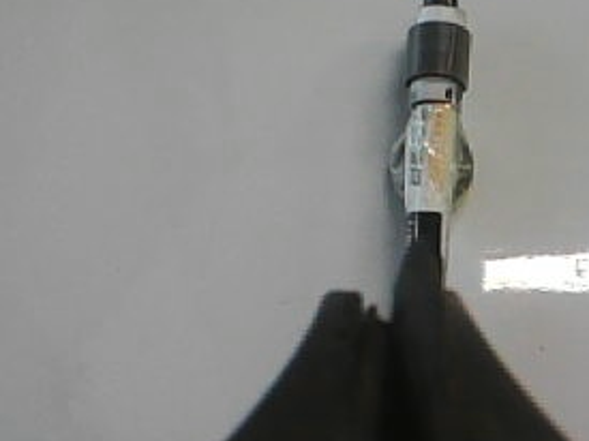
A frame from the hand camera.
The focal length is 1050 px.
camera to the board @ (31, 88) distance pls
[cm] 40
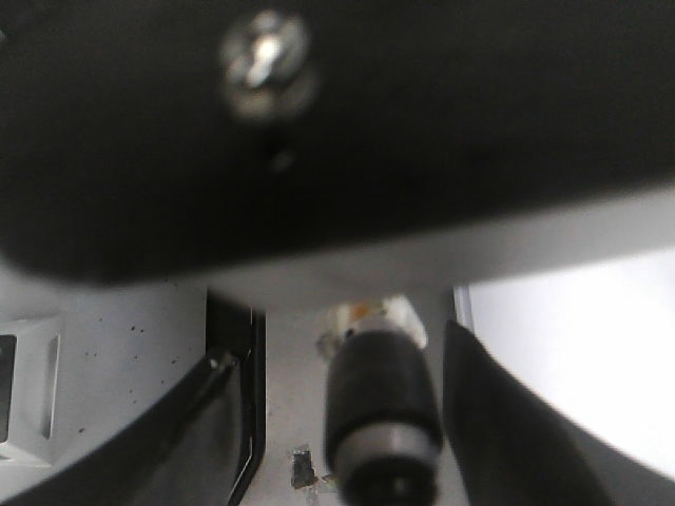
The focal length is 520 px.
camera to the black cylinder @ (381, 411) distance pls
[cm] 9
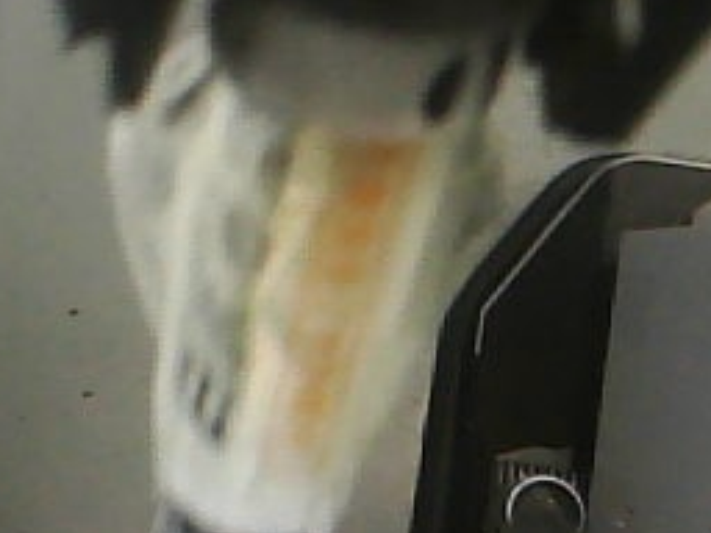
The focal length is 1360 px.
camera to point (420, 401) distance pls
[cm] 108
